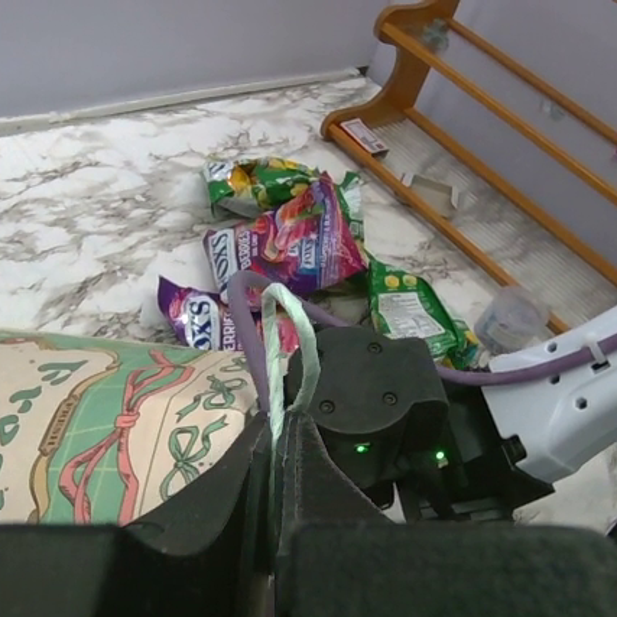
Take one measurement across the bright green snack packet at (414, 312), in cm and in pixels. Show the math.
Real size ≈ 12.0 cm
Edge pixels: (368, 289), (477, 343)
Size in pixels = √((477 - 368)² + (343 - 289)²) = 122 px
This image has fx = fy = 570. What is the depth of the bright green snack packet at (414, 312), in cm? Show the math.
Depth = focal length × real size / size in pixels = 570 × 12.0 / 122 = 56.1 cm
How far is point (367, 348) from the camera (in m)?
0.251
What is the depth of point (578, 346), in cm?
27.0
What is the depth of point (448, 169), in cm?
81.5
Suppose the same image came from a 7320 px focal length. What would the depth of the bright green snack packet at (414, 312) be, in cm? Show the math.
Depth = focal length × real size / size in pixels = 7320 × 12.0 / 122 = 720.0 cm
